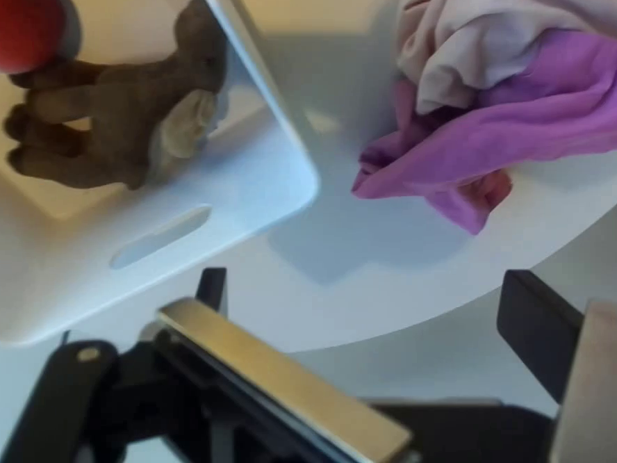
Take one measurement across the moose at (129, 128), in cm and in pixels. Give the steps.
Real size ≈ 10.1 cm
Edges: (102, 64), (150, 177)
Apparent size = sqrt((150 - 102)^2 + (177 - 64)^2) = 123 px
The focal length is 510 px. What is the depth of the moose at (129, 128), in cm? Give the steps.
Depth = focal length * real size / apparent size = 510 * 10.1 / 123 = 41.9 cm
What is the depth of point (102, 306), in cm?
38.9
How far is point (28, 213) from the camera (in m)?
0.493
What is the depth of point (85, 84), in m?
0.407
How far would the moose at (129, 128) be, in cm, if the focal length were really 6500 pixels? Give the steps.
Depth = focal length * real size / apparent size = 6500 * 10.1 / 123 = 533.7 cm
